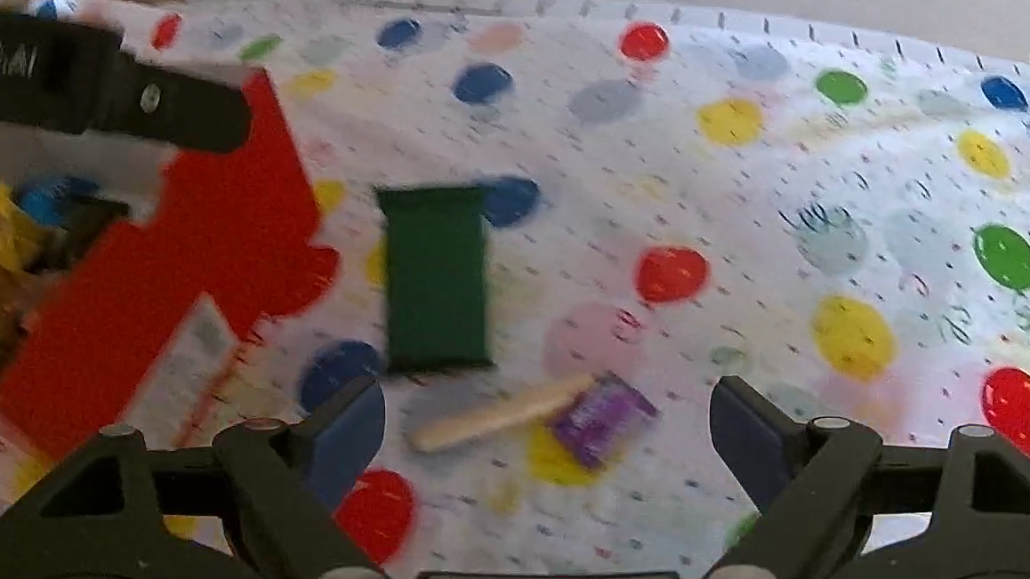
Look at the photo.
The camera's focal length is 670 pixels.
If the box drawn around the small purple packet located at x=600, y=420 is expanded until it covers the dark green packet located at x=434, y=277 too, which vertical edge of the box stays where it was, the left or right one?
Right.
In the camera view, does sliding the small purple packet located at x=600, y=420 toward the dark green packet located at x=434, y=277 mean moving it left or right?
Left.
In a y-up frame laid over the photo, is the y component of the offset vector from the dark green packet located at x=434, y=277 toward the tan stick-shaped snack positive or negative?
Negative.
